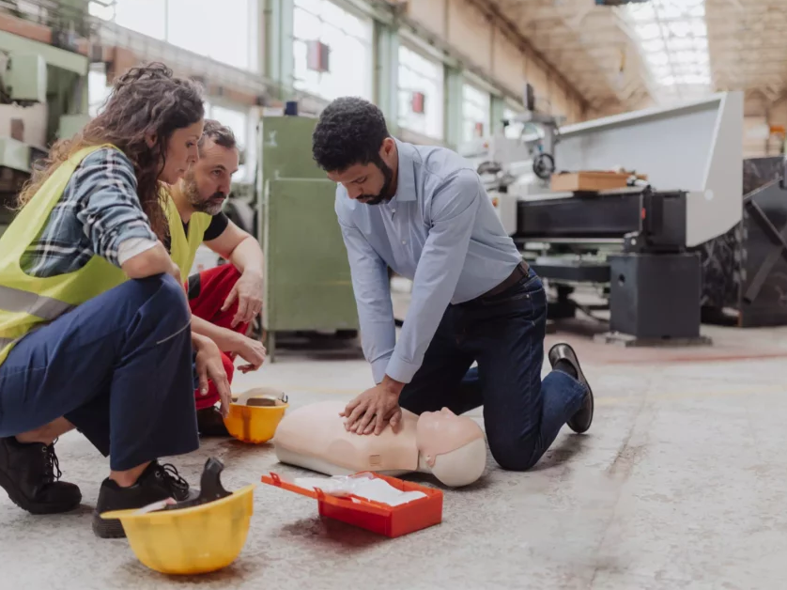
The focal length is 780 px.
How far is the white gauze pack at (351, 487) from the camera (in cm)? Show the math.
Edges: (300, 478), (418, 499)
Actual span ≈ 24.9 cm
Span in the image = √((418 − 300)² + (499 − 478)²) = 120 px
Distance from the camera = focal length × actual span ÷ span in the image = 780 × 24.9 ÷ 120 = 161.8 cm
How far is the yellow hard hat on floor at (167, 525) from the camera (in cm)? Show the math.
Edges: (132, 550), (254, 487)
Actual span ≈ 22.3 cm
Span in the image = √((254 − 132)² + (550 − 487)²) = 137 px
Distance from the camera = focal length × actual span ÷ span in the image = 780 × 22.3 ÷ 137 = 127.0 cm
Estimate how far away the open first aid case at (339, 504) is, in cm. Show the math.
Edges: (261, 476), (441, 521)
Actual span ≈ 36.5 cm
Span in the image = √((441 − 261)² + (521 − 476)²) = 186 px
Distance from the camera = focal length × actual span ÷ span in the image = 780 × 36.5 ÷ 186 = 153.1 cm
